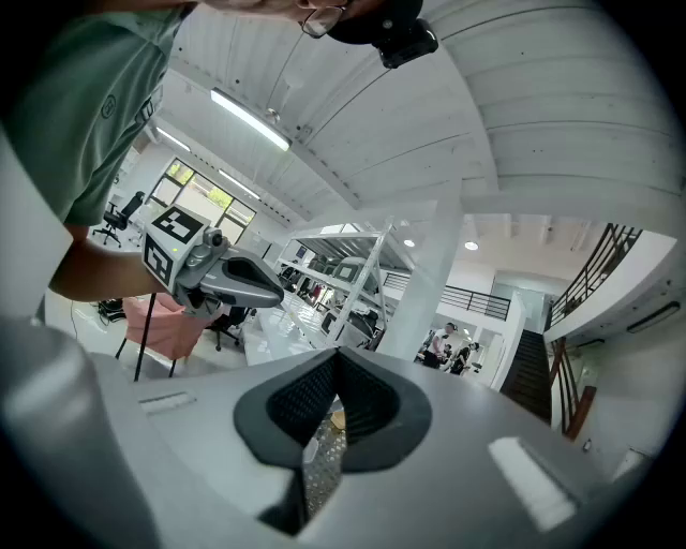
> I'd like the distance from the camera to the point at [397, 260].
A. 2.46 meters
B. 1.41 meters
B.
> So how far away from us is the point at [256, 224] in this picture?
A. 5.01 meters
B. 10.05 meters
A.
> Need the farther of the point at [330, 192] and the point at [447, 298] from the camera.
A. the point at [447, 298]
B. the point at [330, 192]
A.
